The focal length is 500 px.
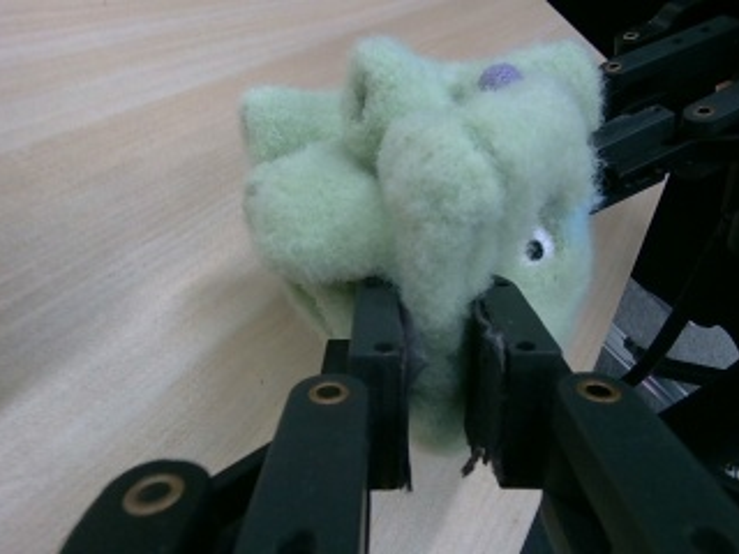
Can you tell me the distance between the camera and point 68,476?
4.50 inches

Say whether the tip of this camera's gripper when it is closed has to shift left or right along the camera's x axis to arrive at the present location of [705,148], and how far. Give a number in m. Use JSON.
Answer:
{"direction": "right", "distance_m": 0.081}

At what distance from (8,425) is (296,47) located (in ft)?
0.606

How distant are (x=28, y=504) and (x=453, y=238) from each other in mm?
106

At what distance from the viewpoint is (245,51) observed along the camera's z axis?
21.2 cm

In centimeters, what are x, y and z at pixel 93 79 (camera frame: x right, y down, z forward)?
(-9.2, -6.6, 17.0)

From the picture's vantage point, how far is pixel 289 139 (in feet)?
0.354

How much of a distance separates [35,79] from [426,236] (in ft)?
0.492

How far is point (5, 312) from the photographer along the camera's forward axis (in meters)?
0.125

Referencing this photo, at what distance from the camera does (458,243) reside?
8.0 cm

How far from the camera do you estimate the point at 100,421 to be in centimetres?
12.2

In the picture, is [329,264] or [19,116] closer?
[329,264]

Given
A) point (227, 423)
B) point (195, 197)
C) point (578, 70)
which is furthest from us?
point (195, 197)

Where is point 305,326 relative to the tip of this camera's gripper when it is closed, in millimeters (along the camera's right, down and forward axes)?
(-35, 8, 46)

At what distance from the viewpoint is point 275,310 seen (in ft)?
0.518

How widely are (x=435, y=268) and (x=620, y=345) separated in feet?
4.729

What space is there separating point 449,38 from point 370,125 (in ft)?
0.795

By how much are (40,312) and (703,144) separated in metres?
0.182

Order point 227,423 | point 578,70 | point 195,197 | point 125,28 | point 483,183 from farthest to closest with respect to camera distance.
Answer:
1. point 125,28
2. point 195,197
3. point 227,423
4. point 578,70
5. point 483,183

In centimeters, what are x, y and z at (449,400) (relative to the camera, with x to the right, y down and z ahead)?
(1.5, 2.3, 9.2)

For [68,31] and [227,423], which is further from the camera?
[68,31]

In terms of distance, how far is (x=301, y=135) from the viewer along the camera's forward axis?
0.107 meters

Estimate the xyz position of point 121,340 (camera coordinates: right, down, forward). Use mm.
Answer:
(-65, 17, 133)

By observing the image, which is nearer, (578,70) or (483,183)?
(483,183)

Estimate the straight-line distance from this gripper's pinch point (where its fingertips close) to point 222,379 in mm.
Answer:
65

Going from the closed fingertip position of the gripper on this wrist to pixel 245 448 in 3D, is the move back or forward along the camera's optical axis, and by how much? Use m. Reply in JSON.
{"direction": "forward", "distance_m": 0.021}

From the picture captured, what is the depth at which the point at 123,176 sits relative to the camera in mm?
157
